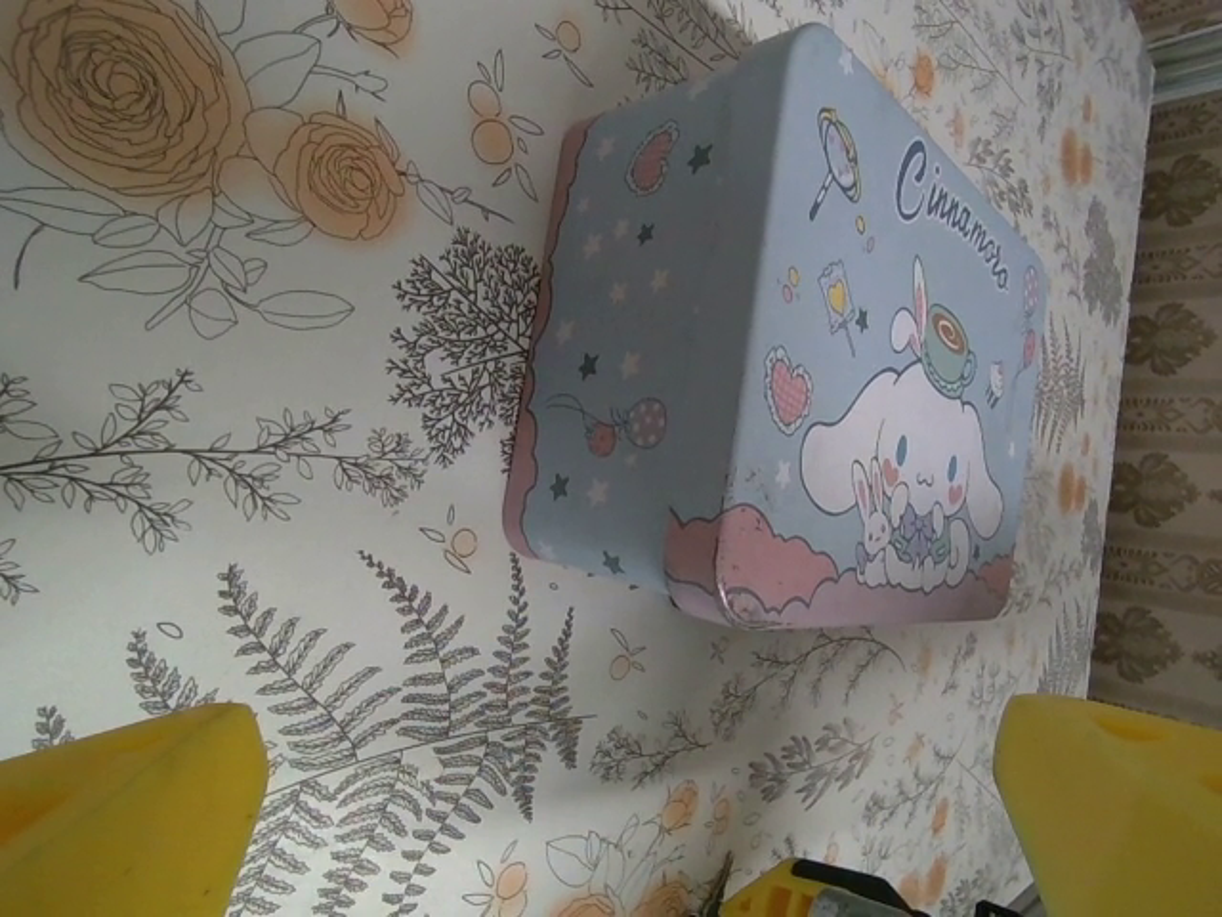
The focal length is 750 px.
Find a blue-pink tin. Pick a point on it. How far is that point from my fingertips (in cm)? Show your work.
Where the fingertips would meet: at (631, 732), depth ≈ 9.4 cm
Blue-pink tin: at (762, 323), depth ≈ 14.8 cm
Forward = object depth - fingertip depth = 14.8 - 9.4 = 5.4 cm
Right of the fingertips ≈ 2.7 cm
Down from the fingertips ≈ -6.1 cm
Distance = √(forward² + right² + down²) = √(5.4² + 2.7² + (-6.1)²) = 8.6 cm
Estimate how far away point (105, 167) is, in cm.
13.2
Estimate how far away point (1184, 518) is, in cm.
65.5
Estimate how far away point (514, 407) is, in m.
0.199
